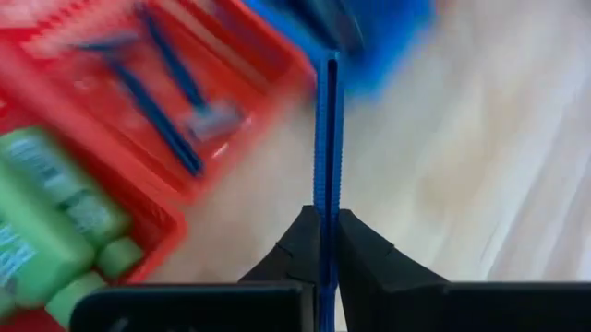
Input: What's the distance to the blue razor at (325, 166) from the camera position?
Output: Roughly 0.10 m from the viewpoint.
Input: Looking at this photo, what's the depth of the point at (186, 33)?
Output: About 0.21 m from the camera.
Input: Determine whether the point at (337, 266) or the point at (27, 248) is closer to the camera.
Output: the point at (337, 266)
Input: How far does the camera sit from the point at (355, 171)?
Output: 0.22 m from the camera.
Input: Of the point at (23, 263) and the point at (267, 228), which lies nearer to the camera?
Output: The point at (23, 263), it seems.
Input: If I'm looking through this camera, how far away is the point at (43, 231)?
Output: Approximately 0.12 m.
